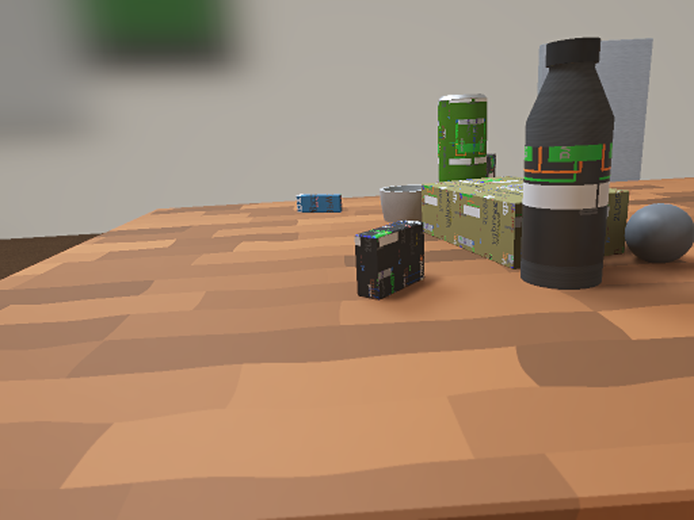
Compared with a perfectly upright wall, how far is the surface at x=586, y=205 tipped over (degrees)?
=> 0 degrees
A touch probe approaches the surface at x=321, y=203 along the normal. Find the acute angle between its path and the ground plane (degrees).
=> 0 degrees
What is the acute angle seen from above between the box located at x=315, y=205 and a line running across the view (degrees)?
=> 18 degrees
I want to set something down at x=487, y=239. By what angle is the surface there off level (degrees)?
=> 90 degrees
